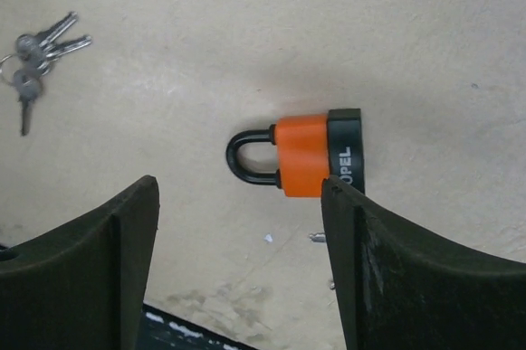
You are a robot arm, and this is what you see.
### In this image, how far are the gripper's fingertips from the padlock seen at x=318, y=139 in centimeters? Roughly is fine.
5 centimetres

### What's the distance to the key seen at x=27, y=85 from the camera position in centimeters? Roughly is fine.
22 centimetres

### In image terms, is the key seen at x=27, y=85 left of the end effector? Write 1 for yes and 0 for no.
1

